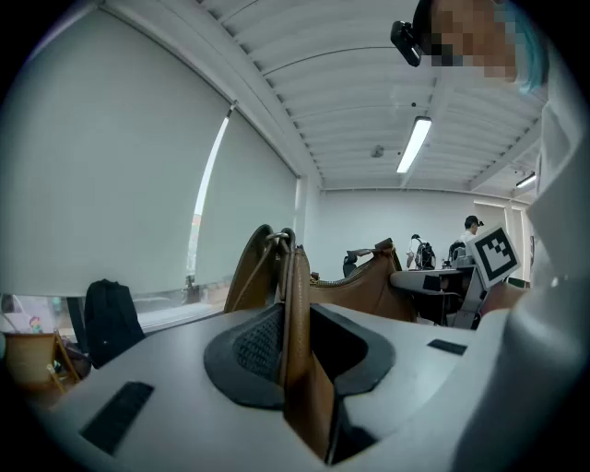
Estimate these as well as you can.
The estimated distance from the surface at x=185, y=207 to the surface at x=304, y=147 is 7.0 feet.
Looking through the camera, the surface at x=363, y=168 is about 8.5 feet away.
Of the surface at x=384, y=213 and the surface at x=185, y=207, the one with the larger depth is the surface at x=384, y=213.
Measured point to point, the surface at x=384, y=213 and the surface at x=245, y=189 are 9.5 feet apart.
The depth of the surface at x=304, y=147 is 7.3 feet.
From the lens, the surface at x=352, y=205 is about 10.1 feet away.
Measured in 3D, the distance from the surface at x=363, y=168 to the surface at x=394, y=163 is 2.1 feet.
